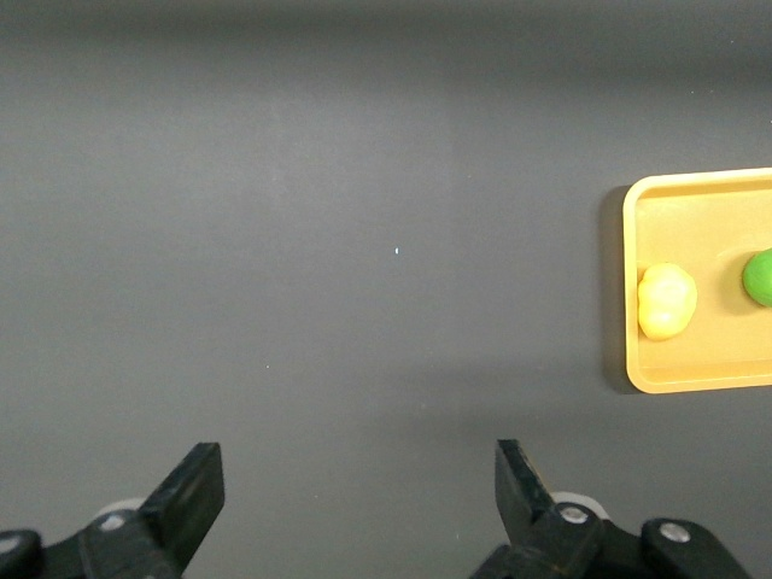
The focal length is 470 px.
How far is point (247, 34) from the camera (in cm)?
55.4
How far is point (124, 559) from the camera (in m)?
0.087
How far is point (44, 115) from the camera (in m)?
0.560
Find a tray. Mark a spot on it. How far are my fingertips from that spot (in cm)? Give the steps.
Where the fingertips would meet: pixel (360, 471), depth ~ 16.4 cm
Tray: pixel (703, 222), depth ~ 57.9 cm
Ahead = object depth - fingertip depth = 57.9 - 16.4 = 41.5 cm
Right of the fingertips ~ 40.3 cm
Down from the fingertips ~ -15.2 cm
Total distance = sqrt(ahead**2 + right**2 + down**2) = sqrt(41.5**2 + 40.3**2 + (-15.2)**2) = 59.8 cm
